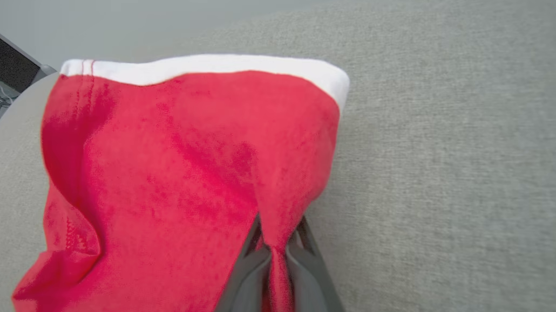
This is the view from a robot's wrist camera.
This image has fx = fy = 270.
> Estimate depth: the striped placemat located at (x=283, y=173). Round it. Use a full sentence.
I don't see any striped placemat in this image.
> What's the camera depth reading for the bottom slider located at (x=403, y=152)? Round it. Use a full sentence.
I can't tell, because I don't see any bottom slider.
